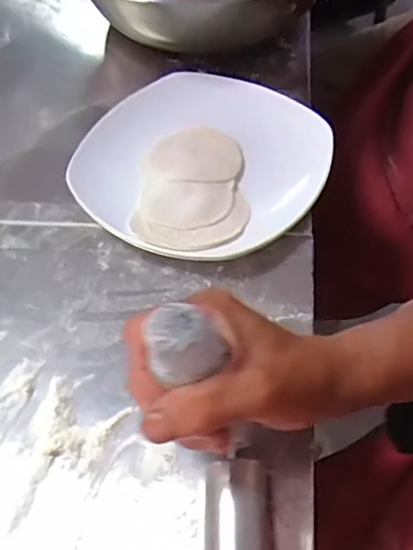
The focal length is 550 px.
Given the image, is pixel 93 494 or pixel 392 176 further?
pixel 392 176

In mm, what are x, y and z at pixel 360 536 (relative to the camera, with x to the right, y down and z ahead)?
(103, 175, 358)

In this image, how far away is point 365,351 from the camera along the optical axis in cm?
26.4

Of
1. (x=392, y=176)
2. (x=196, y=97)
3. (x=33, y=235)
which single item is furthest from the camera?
(x=392, y=176)

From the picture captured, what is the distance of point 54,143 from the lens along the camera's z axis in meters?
0.46

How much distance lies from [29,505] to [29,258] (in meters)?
0.17

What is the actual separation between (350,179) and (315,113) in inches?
5.69

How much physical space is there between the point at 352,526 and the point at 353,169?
342mm

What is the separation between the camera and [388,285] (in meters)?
0.58

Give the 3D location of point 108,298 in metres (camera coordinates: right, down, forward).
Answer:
(-0.065, 0.016, 0.376)

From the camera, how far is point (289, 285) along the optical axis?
37.1 centimetres

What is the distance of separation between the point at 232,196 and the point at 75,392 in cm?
17.3

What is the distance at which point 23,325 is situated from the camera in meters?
0.37

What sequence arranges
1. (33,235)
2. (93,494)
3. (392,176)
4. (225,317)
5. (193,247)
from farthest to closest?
(392,176) → (33,235) → (193,247) → (93,494) → (225,317)

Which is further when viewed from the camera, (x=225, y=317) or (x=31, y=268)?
(x=31, y=268)

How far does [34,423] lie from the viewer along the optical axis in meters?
0.33

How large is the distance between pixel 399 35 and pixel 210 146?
0.40m

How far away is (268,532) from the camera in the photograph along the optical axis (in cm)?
26.1

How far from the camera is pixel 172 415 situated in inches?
8.87

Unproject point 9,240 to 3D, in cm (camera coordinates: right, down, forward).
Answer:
(-14.1, -2.4, 41.1)

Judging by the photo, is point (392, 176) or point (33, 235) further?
point (392, 176)

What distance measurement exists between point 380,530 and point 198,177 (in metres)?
0.28

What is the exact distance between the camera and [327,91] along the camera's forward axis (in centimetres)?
72.8
